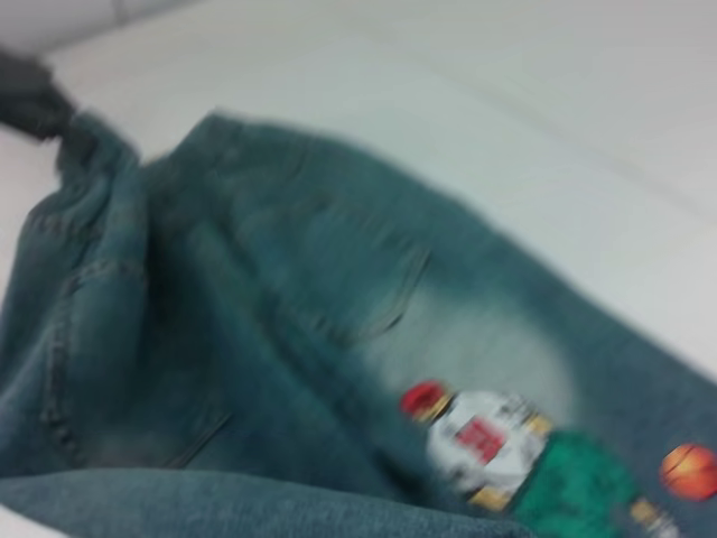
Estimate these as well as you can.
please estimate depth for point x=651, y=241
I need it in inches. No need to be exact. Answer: 18
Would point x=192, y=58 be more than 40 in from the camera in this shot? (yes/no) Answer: No.
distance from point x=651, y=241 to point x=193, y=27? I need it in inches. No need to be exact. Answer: 24
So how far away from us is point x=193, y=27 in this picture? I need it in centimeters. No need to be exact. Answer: 82
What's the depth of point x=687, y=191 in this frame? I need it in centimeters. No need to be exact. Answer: 48
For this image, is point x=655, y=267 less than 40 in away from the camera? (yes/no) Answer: Yes.
